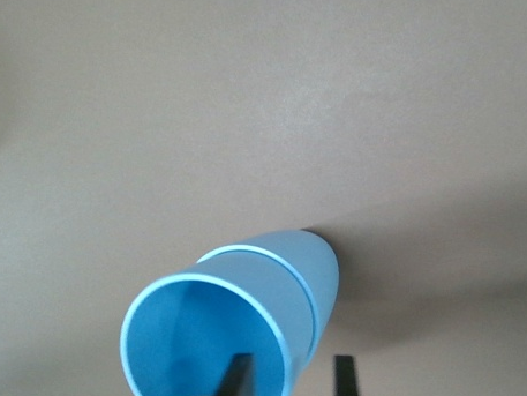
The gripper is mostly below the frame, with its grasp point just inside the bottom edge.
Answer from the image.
[request] Lateral offset direction of the stacked blue cups at pixel (235, 328) relative to the TCP: left or right?
[reply] left
